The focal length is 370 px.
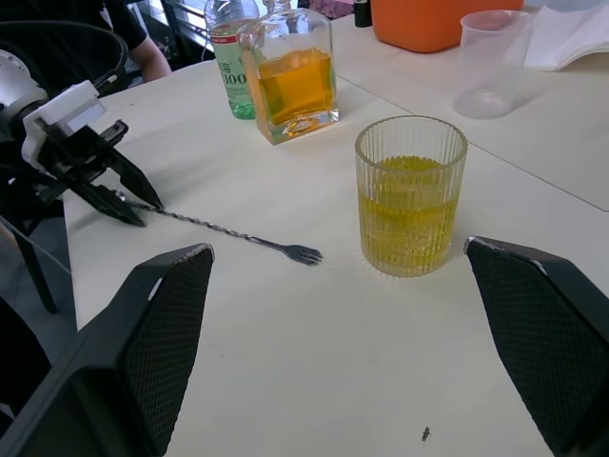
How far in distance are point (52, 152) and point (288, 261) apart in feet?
0.714

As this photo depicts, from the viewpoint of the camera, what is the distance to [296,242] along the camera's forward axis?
0.317 m

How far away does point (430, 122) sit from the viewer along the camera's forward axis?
25.2 centimetres

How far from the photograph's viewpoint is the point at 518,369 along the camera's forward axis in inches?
3.17

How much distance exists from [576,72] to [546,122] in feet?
0.446

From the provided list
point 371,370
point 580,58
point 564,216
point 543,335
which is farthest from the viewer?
point 580,58

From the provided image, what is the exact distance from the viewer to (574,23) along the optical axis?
0.528 m

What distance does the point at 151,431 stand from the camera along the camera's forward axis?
0.065 meters

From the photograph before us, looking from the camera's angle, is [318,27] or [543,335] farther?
[318,27]

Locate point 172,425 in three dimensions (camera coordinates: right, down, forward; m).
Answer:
(-0.026, 0.039, 0.073)

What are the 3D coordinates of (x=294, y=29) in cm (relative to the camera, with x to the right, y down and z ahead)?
(-1.0, -19.9, 37.9)

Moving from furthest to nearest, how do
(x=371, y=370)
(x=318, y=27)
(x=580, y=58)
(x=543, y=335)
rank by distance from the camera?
(x=580, y=58) → (x=318, y=27) → (x=371, y=370) → (x=543, y=335)

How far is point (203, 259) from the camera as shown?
92mm

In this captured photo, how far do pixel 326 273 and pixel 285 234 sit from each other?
57 mm

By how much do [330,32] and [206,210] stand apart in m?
0.225

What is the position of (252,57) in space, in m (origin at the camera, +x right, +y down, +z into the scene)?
(-0.053, -0.172, 0.382)

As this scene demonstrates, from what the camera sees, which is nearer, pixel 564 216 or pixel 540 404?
pixel 540 404

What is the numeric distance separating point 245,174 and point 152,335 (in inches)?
13.56

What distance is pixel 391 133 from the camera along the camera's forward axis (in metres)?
0.263

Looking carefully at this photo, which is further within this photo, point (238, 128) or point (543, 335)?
point (238, 128)

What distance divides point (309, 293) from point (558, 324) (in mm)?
217

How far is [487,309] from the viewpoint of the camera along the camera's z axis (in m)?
0.093

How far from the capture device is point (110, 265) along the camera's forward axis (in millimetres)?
325
